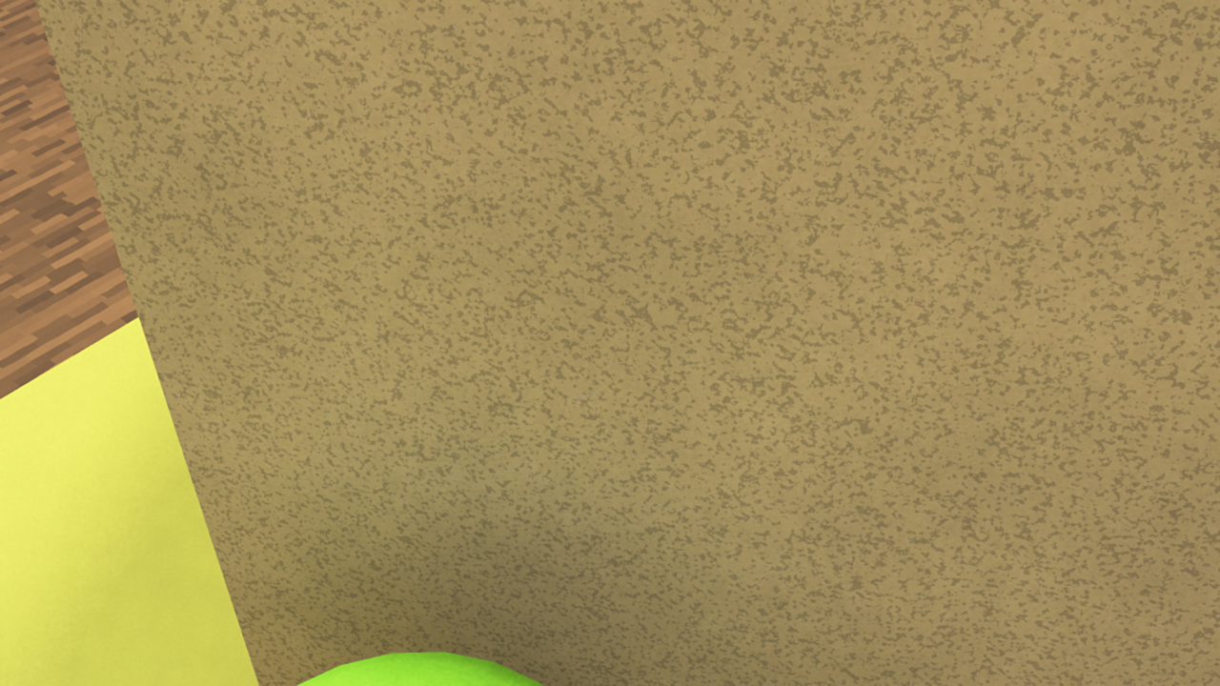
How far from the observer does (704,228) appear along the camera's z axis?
0.190m

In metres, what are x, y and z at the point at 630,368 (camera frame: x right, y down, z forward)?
(0.003, 0.004, 0.210)

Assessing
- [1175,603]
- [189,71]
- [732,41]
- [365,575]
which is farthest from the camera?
[365,575]

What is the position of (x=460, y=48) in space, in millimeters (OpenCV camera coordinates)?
(-19, -37, 181)

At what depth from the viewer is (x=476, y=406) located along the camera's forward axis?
0.223 m

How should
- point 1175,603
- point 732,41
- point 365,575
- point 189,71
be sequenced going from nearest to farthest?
point 732,41
point 189,71
point 1175,603
point 365,575

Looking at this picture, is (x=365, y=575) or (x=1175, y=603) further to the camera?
(x=365, y=575)

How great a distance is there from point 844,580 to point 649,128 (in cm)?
8.6

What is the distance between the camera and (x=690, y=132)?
0.595 ft

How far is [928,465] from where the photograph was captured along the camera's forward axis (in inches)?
8.21

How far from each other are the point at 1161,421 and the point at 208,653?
204mm

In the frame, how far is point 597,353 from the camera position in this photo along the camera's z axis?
0.210m

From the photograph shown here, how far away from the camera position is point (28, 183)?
1579 mm

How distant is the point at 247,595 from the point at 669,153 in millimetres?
136

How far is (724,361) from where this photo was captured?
20.5 centimetres

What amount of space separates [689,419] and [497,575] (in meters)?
0.055

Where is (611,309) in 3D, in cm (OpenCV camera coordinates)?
(0.0, -0.5, 20.4)

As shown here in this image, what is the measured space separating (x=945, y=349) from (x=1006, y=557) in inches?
1.64

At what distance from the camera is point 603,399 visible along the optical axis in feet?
0.707

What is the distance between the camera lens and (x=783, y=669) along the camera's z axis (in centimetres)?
24.8

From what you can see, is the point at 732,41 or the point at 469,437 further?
the point at 469,437

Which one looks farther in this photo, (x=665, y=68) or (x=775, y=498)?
(x=775, y=498)

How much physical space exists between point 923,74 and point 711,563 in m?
0.096
